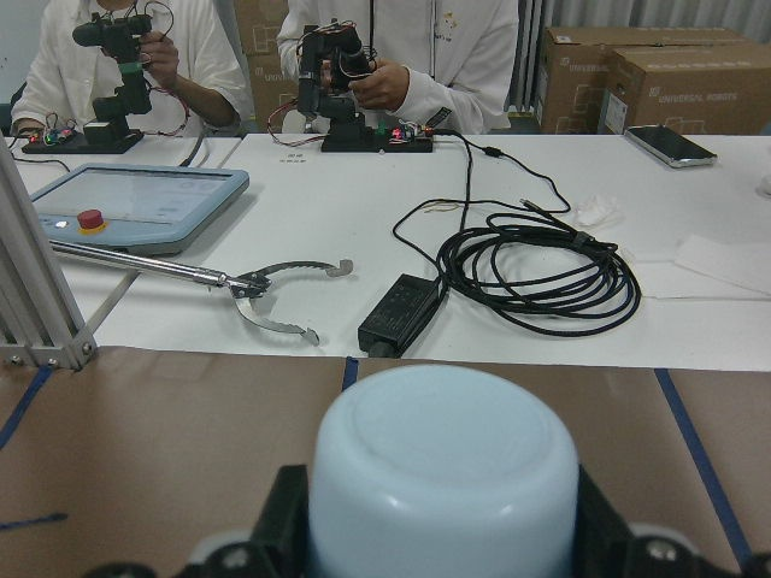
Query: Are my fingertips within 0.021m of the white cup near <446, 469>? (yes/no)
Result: no
